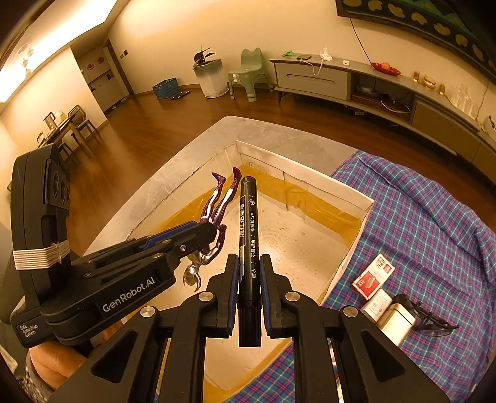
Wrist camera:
To fit around the black marker @ (248, 236), the fingers should spread 1.2 centimeters.
Of the small white box @ (378, 305) and the black marker @ (248, 236), the one farther from the camera is the small white box.
The segment joining the small white box @ (378, 305) and the black marker @ (248, 236) has a length of 22.0 centimeters.
